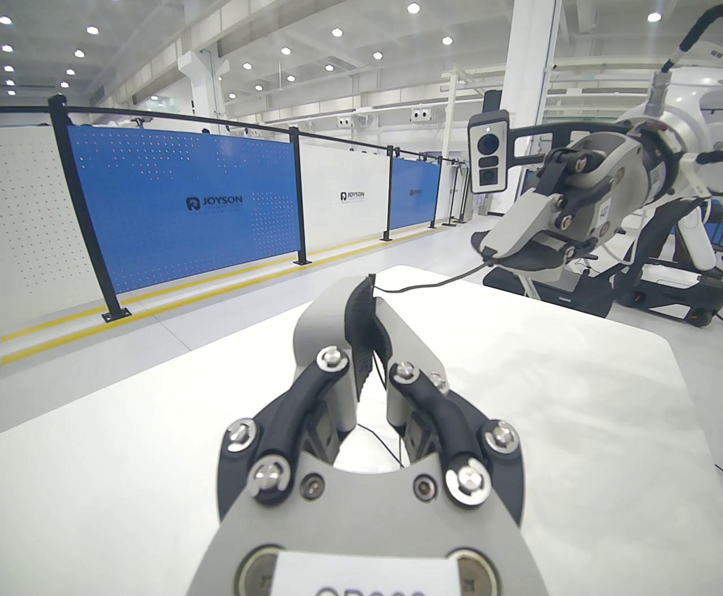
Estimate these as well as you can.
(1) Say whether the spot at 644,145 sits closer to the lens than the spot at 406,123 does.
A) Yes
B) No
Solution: A
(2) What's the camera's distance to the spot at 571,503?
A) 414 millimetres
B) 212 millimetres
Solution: B
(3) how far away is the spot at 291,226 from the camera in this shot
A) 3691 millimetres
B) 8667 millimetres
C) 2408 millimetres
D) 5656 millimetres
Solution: C
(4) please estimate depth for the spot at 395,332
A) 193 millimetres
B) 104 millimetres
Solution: B
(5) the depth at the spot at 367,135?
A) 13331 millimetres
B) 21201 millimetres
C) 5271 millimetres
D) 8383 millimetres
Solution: C
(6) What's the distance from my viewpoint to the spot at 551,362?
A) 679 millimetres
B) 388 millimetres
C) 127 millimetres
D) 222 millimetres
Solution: B
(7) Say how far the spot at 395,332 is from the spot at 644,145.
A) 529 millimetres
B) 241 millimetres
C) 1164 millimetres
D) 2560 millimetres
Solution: B
